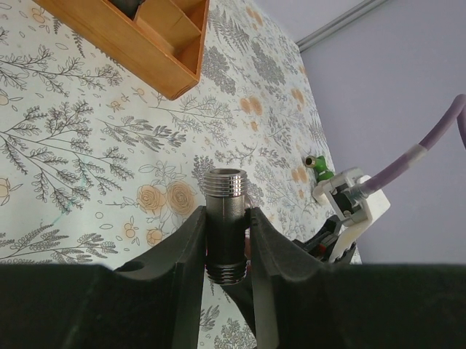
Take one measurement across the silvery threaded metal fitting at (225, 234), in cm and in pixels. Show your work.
Real size ≈ 5.2 cm
Edge pixels: (225, 169), (225, 284)
Apparent size = 284 − 169 = 115 px
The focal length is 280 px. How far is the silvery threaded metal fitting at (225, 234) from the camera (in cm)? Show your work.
Distance = focal length × real size ÷ apparent size = 280 × 5.2 ÷ 115 = 12.7 cm
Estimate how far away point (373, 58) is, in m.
0.820
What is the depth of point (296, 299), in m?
0.047
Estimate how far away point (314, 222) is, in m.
0.584
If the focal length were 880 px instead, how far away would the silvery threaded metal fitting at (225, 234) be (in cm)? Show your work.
Distance = focal length × real size ÷ apparent size = 880 × 5.2 ÷ 115 = 39.8 cm
